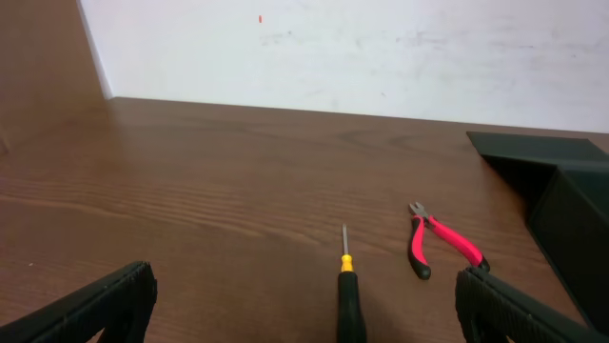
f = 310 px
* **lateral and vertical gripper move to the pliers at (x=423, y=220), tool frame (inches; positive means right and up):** 5, -5
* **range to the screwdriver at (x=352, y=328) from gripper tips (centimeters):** 18
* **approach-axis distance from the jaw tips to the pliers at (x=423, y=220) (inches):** 9
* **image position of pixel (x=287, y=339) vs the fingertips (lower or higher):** lower
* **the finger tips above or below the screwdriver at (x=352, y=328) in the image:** above
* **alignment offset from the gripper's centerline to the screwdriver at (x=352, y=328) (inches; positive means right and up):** 1, -6
